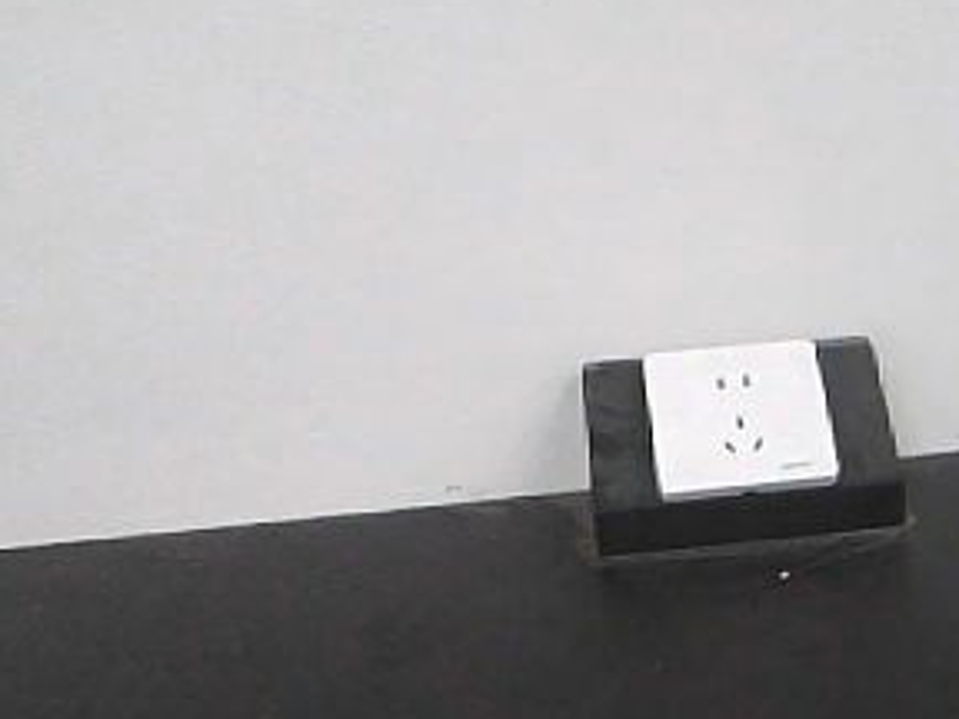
1. How long is the wall socket box near <724, 447>?
The longest side of the wall socket box near <724, 447> is approximately 14.4 centimetres.
